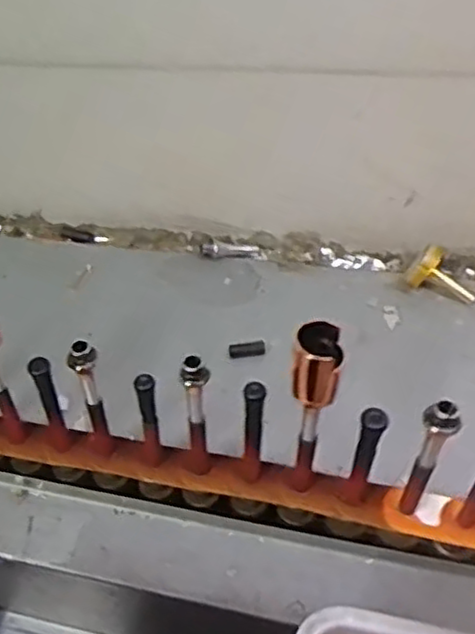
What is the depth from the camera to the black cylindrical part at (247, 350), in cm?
87.2
